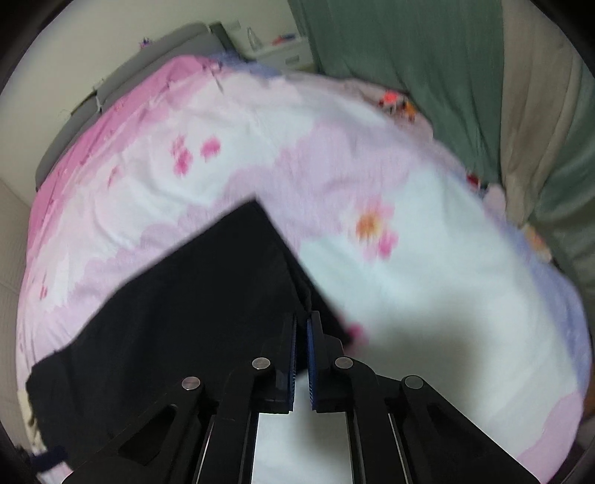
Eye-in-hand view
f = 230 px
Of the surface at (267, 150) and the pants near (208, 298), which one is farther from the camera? surface at (267, 150)
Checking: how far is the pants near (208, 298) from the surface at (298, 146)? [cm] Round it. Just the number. 18
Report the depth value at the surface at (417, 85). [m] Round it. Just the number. 0.72
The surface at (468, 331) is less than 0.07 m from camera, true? no
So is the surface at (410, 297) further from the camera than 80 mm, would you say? yes
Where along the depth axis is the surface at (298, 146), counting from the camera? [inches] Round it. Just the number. 9
